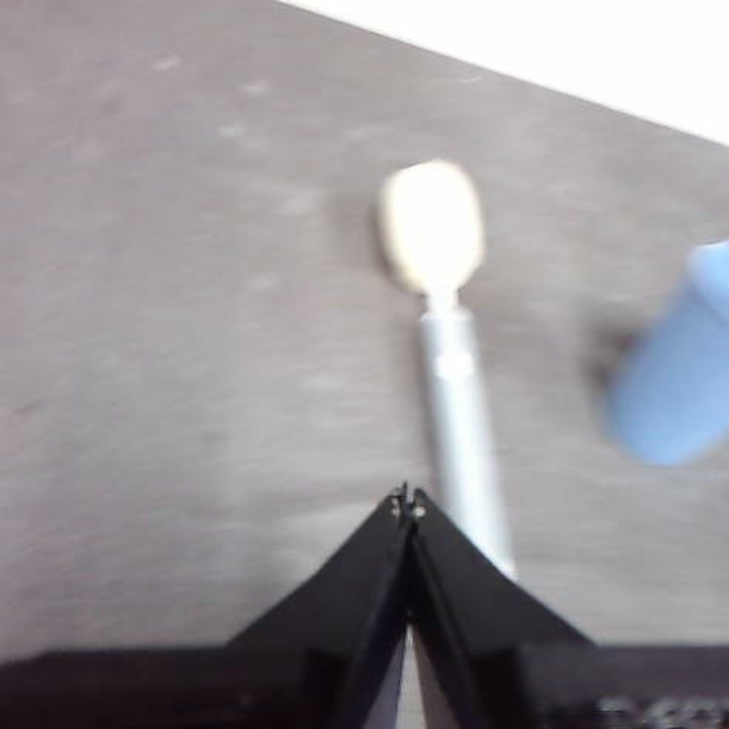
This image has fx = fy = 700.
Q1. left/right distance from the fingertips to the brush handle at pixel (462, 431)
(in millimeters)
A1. right: 26

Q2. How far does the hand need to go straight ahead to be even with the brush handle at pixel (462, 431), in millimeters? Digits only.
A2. 186

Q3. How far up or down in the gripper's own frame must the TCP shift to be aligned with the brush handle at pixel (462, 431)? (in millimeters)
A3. down: 71

